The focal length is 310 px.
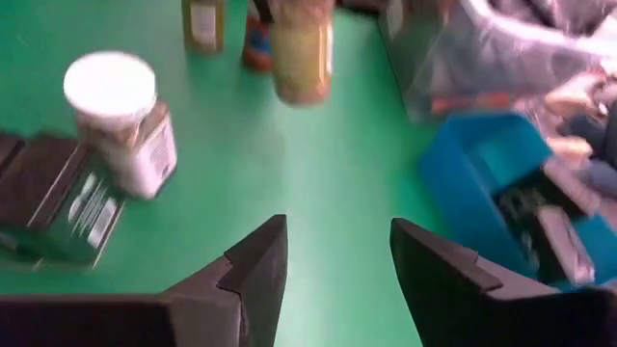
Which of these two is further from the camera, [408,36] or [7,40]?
[408,36]

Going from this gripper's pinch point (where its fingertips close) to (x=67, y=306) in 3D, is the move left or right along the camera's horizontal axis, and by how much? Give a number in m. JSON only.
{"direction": "left", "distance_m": 0.038}

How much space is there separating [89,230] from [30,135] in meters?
0.123

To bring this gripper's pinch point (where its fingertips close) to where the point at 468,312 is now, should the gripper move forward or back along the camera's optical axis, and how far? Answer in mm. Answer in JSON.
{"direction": "back", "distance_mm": 46}

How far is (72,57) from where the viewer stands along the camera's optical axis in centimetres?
30.4

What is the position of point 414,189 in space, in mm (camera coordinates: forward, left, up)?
(338, -109, -15)

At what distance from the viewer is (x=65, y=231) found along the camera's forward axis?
0.175m

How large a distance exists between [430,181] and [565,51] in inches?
6.61

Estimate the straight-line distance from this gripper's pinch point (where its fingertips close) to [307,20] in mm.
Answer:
139

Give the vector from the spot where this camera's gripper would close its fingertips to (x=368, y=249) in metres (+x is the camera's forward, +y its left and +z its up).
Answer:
(0.178, -0.040, -0.049)

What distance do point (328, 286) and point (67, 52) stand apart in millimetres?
336

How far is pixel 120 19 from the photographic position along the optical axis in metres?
0.346

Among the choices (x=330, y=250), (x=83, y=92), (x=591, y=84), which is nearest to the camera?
(x=83, y=92)

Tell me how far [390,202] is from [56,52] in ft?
1.187

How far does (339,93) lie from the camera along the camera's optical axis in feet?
1.252

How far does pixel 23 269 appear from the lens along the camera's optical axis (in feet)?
0.684

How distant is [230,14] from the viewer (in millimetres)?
399

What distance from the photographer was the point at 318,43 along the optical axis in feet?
0.665

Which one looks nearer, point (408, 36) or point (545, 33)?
point (545, 33)

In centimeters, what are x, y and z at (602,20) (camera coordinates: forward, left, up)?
(29.3, -27.2, 14.6)

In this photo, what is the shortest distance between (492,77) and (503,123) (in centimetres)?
5.8

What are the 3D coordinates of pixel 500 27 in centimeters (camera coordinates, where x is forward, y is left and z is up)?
(25.9, -15.7, 12.4)

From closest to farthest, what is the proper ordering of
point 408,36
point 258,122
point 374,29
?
1. point 258,122
2. point 408,36
3. point 374,29

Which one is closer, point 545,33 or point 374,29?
point 545,33

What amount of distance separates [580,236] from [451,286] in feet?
1.111

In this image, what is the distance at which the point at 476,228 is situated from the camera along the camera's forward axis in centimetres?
28.9

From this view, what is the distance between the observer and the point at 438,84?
355mm
